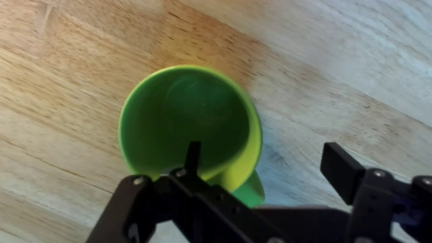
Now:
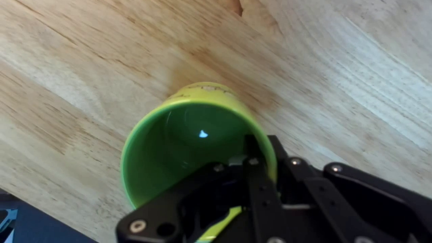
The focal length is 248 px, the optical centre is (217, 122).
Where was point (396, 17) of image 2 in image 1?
[389, 140]
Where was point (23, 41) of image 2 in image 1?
[72, 197]
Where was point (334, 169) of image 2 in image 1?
on the gripper
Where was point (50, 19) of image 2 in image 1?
[92, 179]
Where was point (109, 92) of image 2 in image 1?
hidden
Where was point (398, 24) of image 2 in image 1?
[391, 146]
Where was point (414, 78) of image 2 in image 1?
hidden
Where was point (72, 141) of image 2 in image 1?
out of view
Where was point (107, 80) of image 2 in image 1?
hidden
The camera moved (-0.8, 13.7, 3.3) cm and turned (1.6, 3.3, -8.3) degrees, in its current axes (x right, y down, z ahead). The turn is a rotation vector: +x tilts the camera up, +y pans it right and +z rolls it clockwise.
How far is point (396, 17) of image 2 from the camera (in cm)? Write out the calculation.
Match in image 1: (389, 140)
Lens distortion: small
With the camera's turn undone = (389, 140) rotated by (-1.6, -3.3, 8.3) degrees = (365, 169)
Shift in y = 169 - 17 = 152 px
Pixels from centre = 169 - 122 = 47 px
Depth = (focal length × move down - pixels from centre × move ahead) / shift = (248 × 13.7 - 47 × 3.3) / 152 = (3397.6 - 155.1) / 152 = 3242.5 / 152 = 21.3 cm
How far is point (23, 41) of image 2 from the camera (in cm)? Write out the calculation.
Match in image 1: (72, 197)
Lens distortion: small
With the camera's turn undone = (72, 197) rotated by (-1.6, -3.3, 8.3) degrees = (40, 184)
Shift in y = 184 - 41 = 143 px
Pixels from centre = 184 - 122 = 62 px
Depth = (focal length × move down - pixels from centre × move ahead) / shift = (248 × 13.7 - 62 × 3.3) / 143 = (3397.6 - 204.6) / 143 = 3193 / 143 = 22.3 cm
